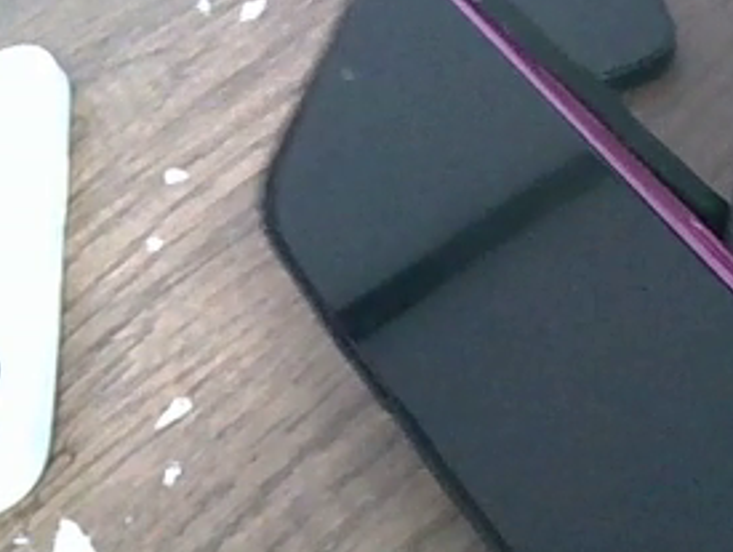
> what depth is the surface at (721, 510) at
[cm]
Close to 15.5 centimetres.
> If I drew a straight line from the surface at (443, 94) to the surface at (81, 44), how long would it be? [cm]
I'd say 19.9 centimetres.
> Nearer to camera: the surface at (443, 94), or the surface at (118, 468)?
It looks like the surface at (443, 94) is nearer.
